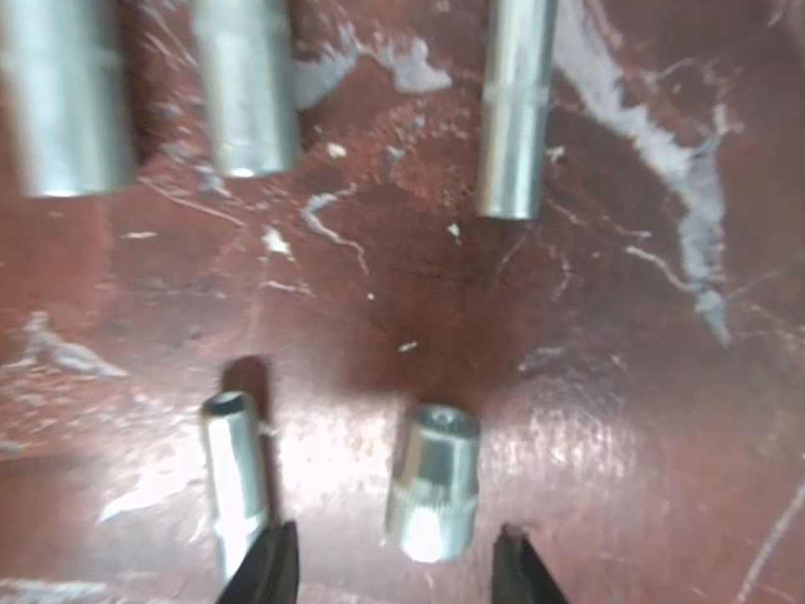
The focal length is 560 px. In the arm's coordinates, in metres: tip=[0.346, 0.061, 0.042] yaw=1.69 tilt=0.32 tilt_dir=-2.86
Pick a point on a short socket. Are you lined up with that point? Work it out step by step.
Short socket: at (430, 511)
Spot straight below the gripper: (398, 468)
Offset right in the picture: about 0.007 m
Offset up in the picture: about -0.008 m
Picture right, in the arm's axes = (cos(yaw), sin(yaw)) = (cos(1.69), sin(1.69)) = (-0.119, 0.993)
Picture up, in the arm's axes = (-sin(yaw), cos(yaw)) = (-0.993, -0.119)
Move = offset right * picture right + offset up * picture up = 0.007 * (-0.119, 0.993) + (-0.008) * (-0.993, -0.119) = (0.007, 0.008) m
Goal = tip + move = (0.346, 0.061) + (0.007, 0.008) = (0.353, 0.069) m
Length of the move = sqrt(0.007^2 + 0.008^2) = 0.011 m
Lined up (within 0.02 m)? 0.011 < 0.02, so yes
